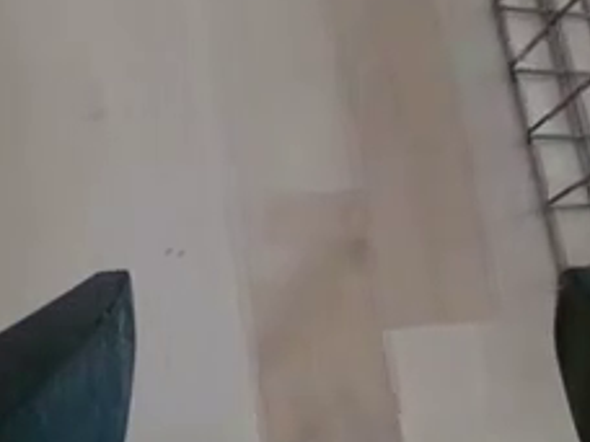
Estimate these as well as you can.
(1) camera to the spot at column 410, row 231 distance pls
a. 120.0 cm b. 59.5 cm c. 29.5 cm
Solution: c
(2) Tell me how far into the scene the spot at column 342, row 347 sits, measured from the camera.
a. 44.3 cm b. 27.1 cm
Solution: b
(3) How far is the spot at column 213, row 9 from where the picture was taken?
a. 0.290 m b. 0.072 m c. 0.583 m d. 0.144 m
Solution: a
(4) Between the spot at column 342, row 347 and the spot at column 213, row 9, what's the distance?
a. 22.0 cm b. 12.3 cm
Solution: b
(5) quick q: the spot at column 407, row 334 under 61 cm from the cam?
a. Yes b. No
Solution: a
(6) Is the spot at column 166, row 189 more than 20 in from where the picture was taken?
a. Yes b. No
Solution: b
